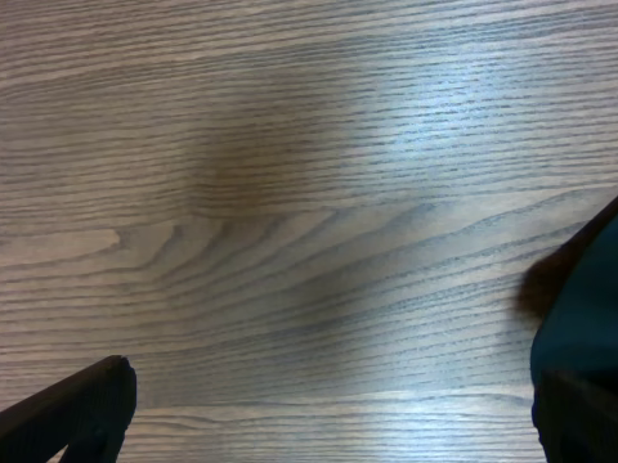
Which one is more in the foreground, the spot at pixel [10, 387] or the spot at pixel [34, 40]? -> The spot at pixel [34, 40]
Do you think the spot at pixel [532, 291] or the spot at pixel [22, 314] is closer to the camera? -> The spot at pixel [532, 291]
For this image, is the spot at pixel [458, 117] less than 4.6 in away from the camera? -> No
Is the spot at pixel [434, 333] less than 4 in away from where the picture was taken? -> No
